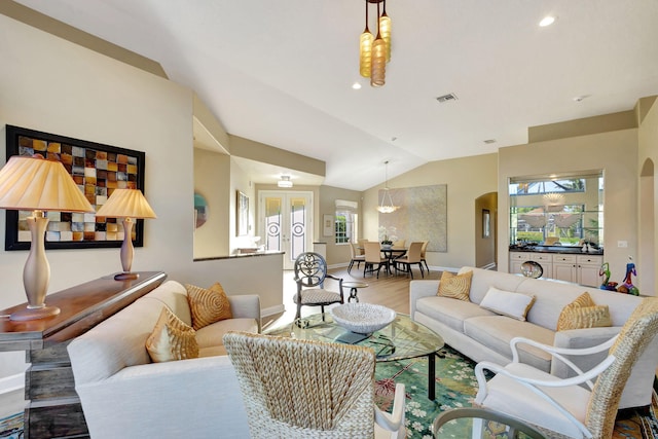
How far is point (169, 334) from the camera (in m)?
1.35
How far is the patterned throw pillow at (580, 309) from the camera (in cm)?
194.4
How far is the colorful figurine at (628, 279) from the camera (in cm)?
233.6
